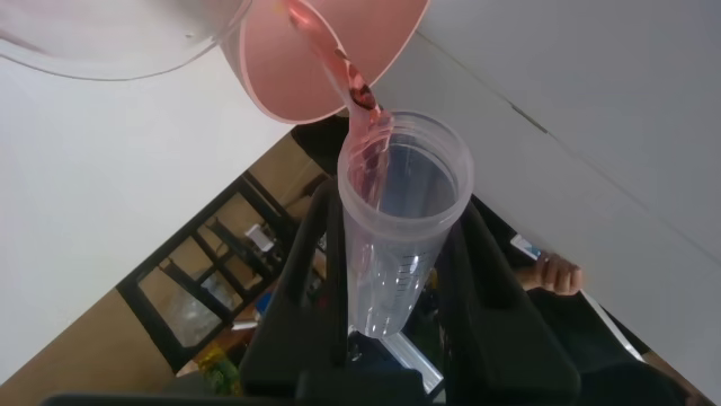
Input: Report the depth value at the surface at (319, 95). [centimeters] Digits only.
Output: 25.5
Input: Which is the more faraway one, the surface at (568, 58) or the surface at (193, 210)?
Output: surface at (193, 210)
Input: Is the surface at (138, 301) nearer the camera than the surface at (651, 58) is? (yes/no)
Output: no
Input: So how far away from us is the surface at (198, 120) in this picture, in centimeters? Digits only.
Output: 27.6
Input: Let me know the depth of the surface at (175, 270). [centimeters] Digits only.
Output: 92.2
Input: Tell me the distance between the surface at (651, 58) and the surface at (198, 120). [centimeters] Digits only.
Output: 31.6
